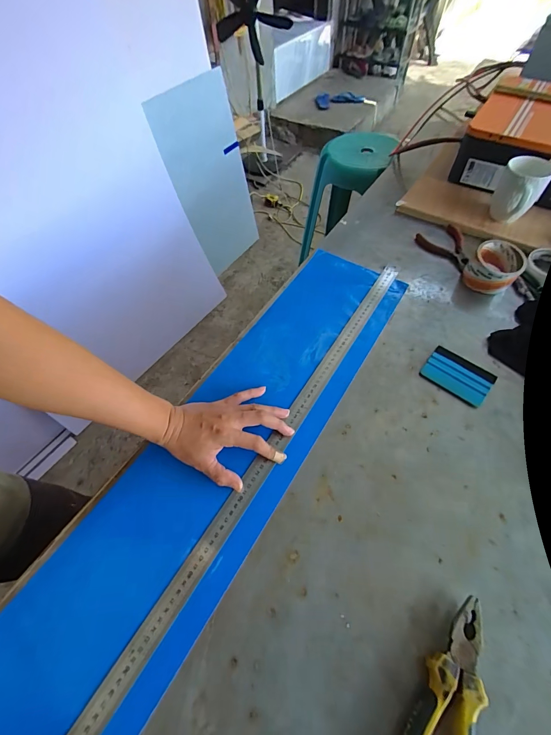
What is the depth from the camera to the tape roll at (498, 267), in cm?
61.7
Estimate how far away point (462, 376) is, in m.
0.520
